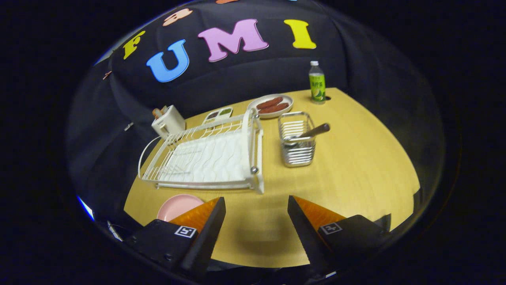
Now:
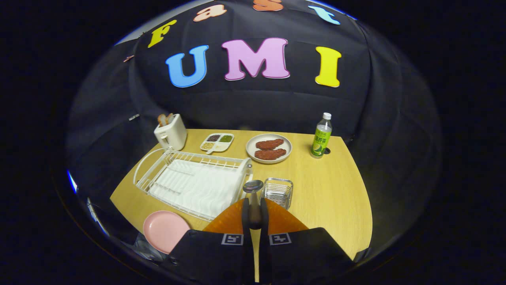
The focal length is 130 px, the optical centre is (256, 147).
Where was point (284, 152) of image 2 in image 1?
[286, 104]
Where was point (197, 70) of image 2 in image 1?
[179, 62]
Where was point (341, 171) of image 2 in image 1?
[350, 112]
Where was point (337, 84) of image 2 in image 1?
[314, 46]
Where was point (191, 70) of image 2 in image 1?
[173, 63]
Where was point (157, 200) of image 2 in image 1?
[168, 190]
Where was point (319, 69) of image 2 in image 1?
[293, 36]
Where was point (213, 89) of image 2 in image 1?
[199, 74]
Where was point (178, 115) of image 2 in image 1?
[171, 106]
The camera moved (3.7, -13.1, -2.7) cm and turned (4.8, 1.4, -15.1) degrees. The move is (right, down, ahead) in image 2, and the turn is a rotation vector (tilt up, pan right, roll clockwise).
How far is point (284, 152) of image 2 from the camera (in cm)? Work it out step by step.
Match in image 1: (286, 104)
Lens distortion: too large to triangulate
Depth ≈ 52.6 cm
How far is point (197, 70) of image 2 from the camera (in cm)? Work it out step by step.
Match in image 1: (179, 62)
Lens distortion: too large to triangulate
Depth ≈ 57.6 cm
